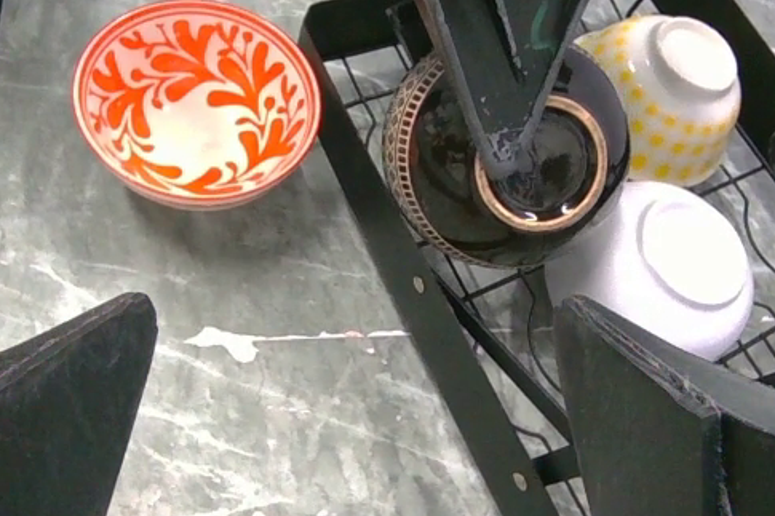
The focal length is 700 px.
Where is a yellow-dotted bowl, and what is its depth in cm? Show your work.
Pixel: (665, 58)
Opposite edges: (641, 17), (707, 176)
Span in the image = sqrt((707 - 641)^2 + (176 - 17)^2) = 172 px
Actual span: about 10.4 cm
Depth = focal length * actual span / span in the image = 700 * 10.4 / 172 = 42.3 cm
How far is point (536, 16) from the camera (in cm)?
24.7
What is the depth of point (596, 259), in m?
0.34
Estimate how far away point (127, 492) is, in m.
0.30
